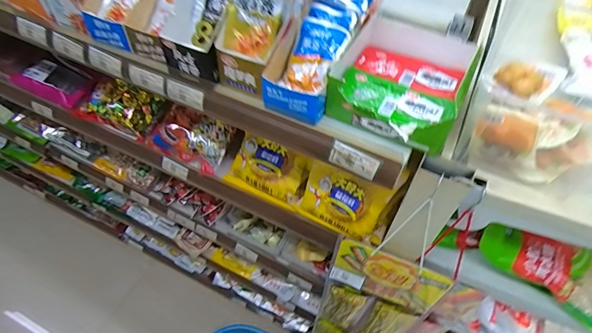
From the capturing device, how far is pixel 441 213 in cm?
45.9

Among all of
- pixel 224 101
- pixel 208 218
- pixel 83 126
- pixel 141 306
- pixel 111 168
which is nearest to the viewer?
pixel 224 101

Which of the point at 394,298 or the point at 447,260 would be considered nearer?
the point at 447,260

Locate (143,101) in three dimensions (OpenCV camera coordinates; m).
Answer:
(-0.285, -0.121, 0.695)

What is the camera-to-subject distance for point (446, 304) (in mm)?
640

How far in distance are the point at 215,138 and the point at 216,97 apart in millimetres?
180

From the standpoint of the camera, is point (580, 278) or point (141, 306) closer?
point (580, 278)

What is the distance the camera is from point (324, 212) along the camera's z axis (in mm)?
608

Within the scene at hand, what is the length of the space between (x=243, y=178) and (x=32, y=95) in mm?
472

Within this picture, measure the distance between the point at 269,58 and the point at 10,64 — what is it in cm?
68.5

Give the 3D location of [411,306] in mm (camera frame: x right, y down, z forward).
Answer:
(205, 249, 663)

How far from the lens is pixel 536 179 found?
0.421m

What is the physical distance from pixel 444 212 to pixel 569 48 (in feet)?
1.034

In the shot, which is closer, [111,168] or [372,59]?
[372,59]

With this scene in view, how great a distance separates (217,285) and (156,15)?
0.969 m

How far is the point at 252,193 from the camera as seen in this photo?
26.00 inches

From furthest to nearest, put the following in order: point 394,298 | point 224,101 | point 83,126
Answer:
point 83,126 → point 394,298 → point 224,101

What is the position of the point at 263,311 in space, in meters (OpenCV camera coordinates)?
(-0.111, 0.492, 1.268)

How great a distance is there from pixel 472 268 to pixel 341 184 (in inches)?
9.19

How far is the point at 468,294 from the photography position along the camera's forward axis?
595 millimetres

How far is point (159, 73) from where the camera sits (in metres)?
0.506

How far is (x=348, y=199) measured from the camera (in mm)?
587

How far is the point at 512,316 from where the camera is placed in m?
0.627
